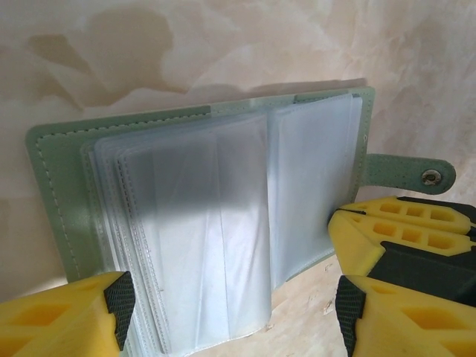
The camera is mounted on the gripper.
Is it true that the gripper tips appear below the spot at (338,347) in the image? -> No.
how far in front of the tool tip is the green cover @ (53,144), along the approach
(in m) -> 0.011 m.
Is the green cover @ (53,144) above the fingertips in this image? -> Yes.
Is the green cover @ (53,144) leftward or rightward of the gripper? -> Left.
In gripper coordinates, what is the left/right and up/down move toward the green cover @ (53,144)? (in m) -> Left by 0.053 m, then up by 0.044 m.
